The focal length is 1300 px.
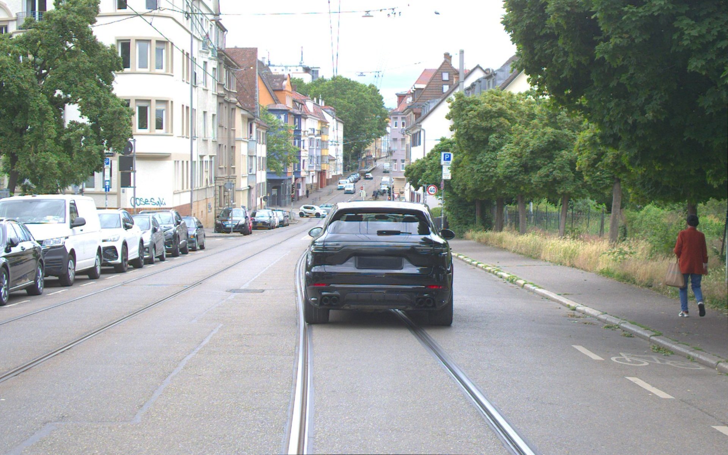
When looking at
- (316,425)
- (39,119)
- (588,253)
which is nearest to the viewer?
(316,425)

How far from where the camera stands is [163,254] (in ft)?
127

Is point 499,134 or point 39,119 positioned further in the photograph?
point 499,134

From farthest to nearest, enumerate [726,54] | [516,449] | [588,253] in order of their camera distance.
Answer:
[588,253] → [726,54] → [516,449]

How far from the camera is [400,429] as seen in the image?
30.2 ft

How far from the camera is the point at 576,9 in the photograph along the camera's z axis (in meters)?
15.9

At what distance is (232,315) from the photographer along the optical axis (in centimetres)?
1915

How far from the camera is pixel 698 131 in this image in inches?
756

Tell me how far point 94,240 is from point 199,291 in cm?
484

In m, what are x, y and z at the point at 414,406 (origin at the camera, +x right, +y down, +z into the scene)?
(0.42, 1.45, 10.31)

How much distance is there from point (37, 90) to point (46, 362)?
31.3 meters

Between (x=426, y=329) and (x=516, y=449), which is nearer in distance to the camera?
(x=516, y=449)

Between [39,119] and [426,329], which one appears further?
[39,119]

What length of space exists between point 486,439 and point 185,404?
2.63m

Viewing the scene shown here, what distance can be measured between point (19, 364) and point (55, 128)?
3180 cm

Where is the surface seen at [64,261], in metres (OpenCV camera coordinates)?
(-6.04, 0.77, 26.43)

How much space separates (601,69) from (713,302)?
13.6 ft

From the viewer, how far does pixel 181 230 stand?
4430 centimetres

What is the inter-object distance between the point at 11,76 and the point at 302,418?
3482 cm

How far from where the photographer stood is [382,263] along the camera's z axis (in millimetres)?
16214

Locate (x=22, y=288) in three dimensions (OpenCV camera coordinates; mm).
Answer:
(-5781, 1107, 22123)

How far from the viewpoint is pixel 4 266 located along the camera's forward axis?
21.2 m

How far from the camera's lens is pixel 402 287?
629 inches
